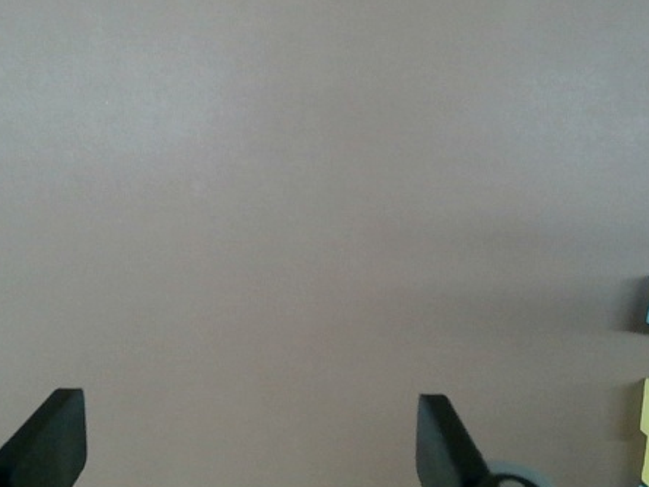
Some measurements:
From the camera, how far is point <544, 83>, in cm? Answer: 62.2
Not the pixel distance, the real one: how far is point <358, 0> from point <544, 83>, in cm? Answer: 22.3
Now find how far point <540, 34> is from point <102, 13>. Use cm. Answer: 48.1
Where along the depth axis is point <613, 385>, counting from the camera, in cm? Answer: 67.8
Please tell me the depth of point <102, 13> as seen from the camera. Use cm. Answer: 59.8
